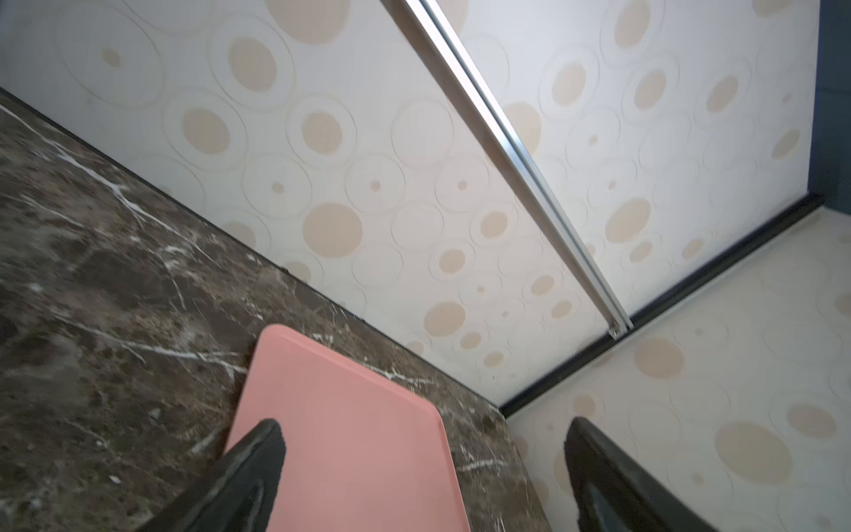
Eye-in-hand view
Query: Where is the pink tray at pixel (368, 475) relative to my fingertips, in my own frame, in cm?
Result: left by 6.9 centimeters, then down by 31.2 centimeters, then forward by 16.6 centimeters
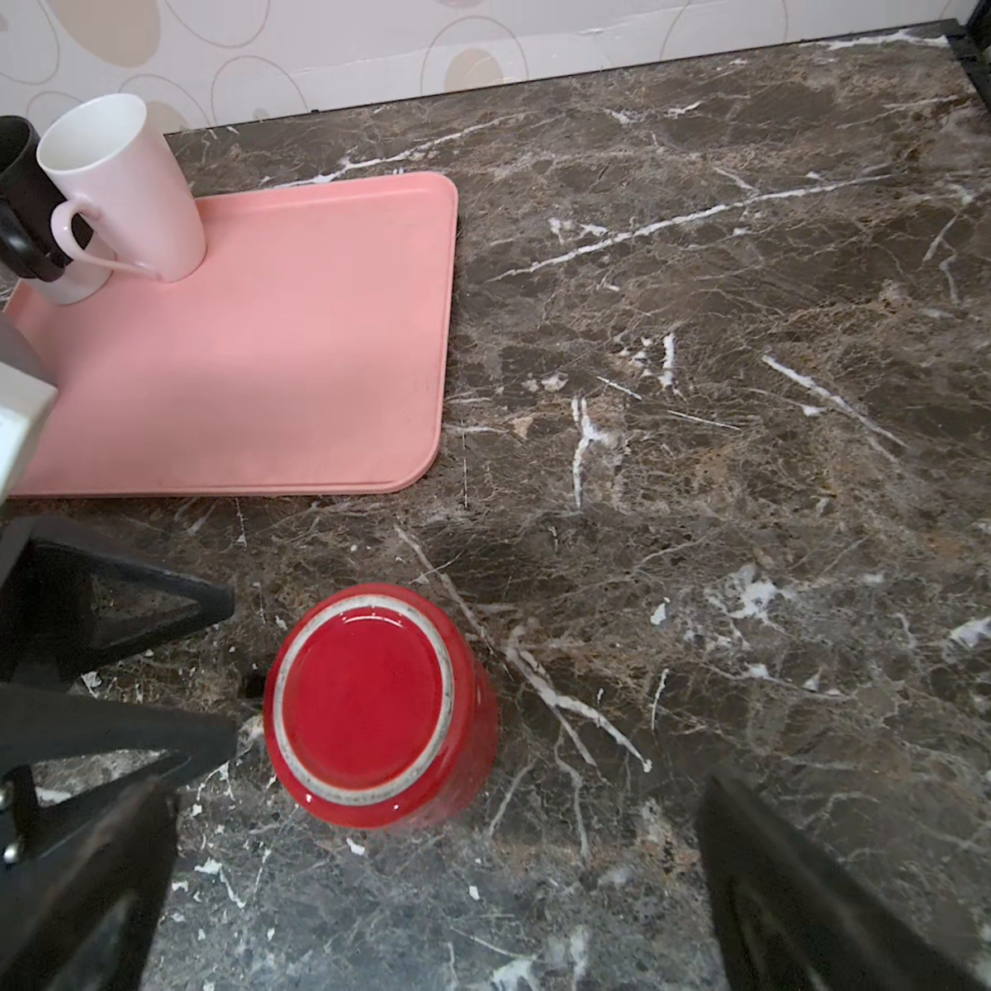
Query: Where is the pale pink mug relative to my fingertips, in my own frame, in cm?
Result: left by 21.7 centimeters, then up by 10.6 centimeters, then forward by 35.0 centimeters
